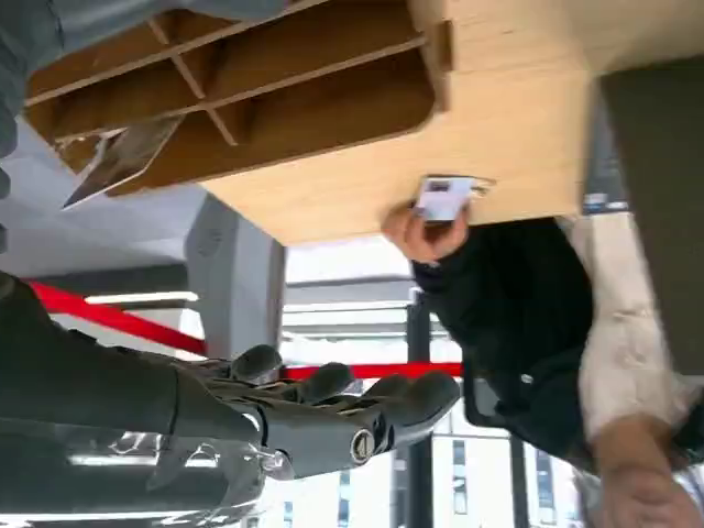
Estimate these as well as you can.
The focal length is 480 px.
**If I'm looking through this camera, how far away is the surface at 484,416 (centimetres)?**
125.3

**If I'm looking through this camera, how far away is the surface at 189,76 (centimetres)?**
20.2

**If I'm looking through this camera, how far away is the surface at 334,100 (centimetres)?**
22.1

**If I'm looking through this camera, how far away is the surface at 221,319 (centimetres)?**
133.9

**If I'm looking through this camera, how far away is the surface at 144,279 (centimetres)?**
345.3

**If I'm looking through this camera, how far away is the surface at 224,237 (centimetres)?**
143.3

